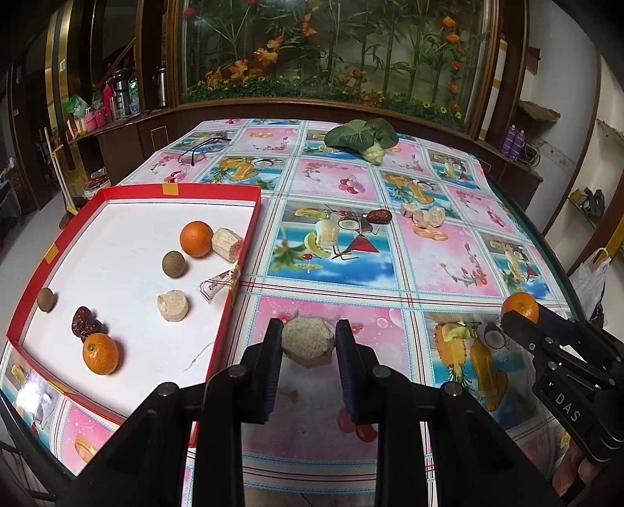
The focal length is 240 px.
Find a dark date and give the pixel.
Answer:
(83, 321)

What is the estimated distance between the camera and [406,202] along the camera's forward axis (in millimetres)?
331

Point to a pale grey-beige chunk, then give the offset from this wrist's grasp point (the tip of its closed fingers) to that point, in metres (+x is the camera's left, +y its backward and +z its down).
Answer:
[308, 347], offset (0.000, 0.025, 0.003)

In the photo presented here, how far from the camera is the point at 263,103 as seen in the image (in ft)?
3.40

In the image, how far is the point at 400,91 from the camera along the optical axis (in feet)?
3.34

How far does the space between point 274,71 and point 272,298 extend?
1324 millimetres

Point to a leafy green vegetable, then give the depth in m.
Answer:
(362, 137), 0.402 m

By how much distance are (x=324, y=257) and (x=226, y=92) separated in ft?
4.33

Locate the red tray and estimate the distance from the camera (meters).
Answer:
[218,190], 0.268 meters

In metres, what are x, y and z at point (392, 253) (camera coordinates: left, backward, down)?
(-0.089, -0.250, -0.011)

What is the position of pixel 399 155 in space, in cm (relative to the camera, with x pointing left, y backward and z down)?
(-19.9, -46.9, -24.0)

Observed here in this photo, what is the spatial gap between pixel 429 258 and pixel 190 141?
53.3cm

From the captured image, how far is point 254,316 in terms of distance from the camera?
0.608 ft

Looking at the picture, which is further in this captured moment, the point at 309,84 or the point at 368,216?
the point at 309,84

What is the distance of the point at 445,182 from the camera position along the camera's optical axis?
0.41 m

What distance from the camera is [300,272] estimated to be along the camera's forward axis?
0.22m

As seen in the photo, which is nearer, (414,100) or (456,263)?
(456,263)

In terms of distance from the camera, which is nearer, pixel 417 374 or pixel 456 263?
pixel 417 374

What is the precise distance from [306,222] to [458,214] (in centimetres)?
25.7

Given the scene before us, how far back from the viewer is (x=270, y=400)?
7.1cm

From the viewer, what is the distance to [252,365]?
81 mm
